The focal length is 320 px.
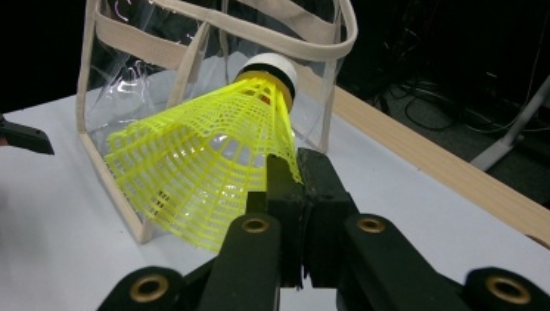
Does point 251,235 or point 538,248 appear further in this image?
point 538,248

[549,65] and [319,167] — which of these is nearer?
[319,167]

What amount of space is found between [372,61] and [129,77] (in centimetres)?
145.0

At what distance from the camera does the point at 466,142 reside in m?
1.518

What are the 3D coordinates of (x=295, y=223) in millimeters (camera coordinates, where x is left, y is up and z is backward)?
(-5, -17, -80)

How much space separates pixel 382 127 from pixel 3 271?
49.3cm

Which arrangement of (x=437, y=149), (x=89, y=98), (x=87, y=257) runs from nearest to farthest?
(x=87, y=257)
(x=89, y=98)
(x=437, y=149)

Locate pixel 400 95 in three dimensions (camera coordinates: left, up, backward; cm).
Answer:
(-69.2, 33.5, -178.5)

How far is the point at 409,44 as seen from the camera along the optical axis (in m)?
1.794

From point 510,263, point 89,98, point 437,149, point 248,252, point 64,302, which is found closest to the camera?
point 248,252

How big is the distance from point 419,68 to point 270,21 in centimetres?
176.4

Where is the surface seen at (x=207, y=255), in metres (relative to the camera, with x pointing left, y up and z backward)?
(0.064, -0.094, -0.299)

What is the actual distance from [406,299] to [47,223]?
36.1 centimetres

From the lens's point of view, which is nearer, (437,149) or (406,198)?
(406,198)

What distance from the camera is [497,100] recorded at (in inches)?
68.70

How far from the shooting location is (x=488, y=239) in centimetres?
33.8

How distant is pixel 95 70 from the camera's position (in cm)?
36.9

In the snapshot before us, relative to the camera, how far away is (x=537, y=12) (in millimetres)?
1360

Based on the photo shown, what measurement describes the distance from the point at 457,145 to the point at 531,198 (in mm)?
348

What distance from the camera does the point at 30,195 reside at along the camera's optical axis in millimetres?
334

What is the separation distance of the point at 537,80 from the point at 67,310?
6.150 feet

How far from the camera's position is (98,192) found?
345 millimetres

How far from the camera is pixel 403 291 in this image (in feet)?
0.174
